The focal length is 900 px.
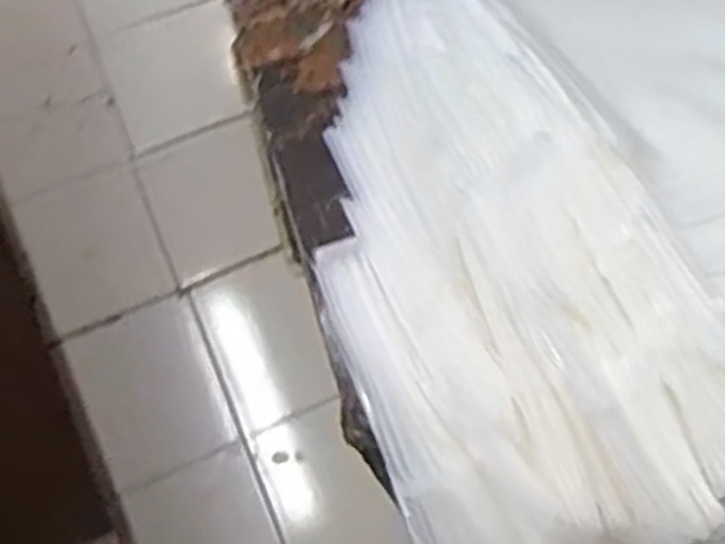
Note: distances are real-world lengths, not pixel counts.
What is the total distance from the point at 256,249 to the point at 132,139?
0.924 ft

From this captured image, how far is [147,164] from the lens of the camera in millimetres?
1725

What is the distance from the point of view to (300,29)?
32.75 inches

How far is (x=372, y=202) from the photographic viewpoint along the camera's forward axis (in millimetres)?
699

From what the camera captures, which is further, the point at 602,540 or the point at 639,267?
the point at 639,267

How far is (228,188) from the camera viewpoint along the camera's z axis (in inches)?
65.76

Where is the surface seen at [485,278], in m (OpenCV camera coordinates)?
(0.089, 0.004, 0.640)

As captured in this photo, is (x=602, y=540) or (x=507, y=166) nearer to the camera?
(x=602, y=540)

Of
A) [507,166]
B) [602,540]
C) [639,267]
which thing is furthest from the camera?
[507,166]

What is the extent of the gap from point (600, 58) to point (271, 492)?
1.017 m

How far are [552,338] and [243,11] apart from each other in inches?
17.29

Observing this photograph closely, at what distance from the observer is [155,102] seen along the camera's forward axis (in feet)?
5.740

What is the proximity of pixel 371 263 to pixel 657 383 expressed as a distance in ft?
0.746

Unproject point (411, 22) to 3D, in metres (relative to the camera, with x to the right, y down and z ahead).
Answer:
(0.046, -0.215, 0.790)

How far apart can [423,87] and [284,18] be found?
0.169 m

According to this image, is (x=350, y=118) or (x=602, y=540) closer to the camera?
(x=602, y=540)

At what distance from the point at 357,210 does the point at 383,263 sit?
51 millimetres

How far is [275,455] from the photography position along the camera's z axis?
150.6 cm

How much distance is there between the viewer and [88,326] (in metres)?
1.729

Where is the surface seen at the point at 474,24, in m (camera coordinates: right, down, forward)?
(0.096, -0.208, 0.753)

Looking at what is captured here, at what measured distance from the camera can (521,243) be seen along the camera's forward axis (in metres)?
0.640

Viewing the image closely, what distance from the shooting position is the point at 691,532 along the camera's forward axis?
535 millimetres

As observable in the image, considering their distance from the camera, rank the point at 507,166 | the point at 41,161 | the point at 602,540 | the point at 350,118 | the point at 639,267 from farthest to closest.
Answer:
the point at 41,161
the point at 350,118
the point at 507,166
the point at 639,267
the point at 602,540
